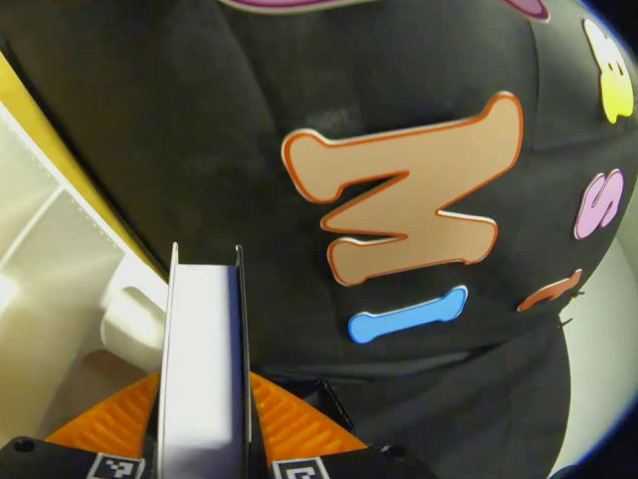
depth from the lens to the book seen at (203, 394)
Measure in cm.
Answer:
10.5 centimeters from the camera.
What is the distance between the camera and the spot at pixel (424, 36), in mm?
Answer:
Roughly 249 millimeters from the viewpoint.
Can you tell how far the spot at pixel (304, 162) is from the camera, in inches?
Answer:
The depth is 13.7 inches.
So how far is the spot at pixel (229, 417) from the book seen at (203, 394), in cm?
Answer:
approx 1.5 centimeters
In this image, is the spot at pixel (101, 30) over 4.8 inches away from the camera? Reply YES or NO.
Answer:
YES.
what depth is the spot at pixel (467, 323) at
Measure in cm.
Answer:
It's roughly 72.9 centimeters from the lens.
